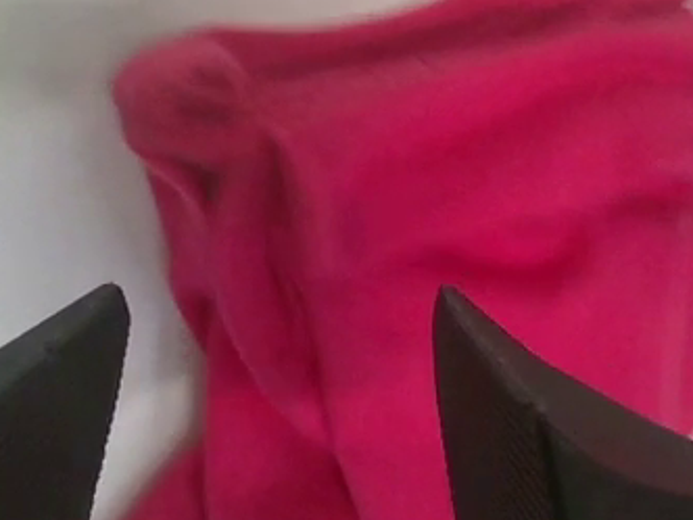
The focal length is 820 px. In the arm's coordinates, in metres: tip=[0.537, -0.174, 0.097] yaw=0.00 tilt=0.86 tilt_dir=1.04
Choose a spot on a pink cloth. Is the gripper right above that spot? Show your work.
Pink cloth: at (527, 143)
Going straight down, the gripper lands at: (140, 231)
Offset right in the image ≈ 0.081 m
Offset up in the image ≈ 0.024 m
Image right, in the arm's axes = (cos(yaw), sin(yaw)) = (cos(0.00), sin(0.00)) = (1.000, 0.000)
Image up, in the arm's axes = (-sin(yaw), cos(yaw)) = (0.000, 1.000)
Move = offset right * image right + offset up * image up = 0.081 * (1.000, 0.000) + 0.024 * (0.000, 1.000) = (0.081, 0.024) m
New position = tip + move = (0.537, -0.174) + (0.081, 0.024) = (0.618, -0.150) m
Distance to move = sqrt(0.081^2 + 0.024^2) = 0.084 m
Lined up (within 0.02 m)? 0.084 >= 0.02, so no
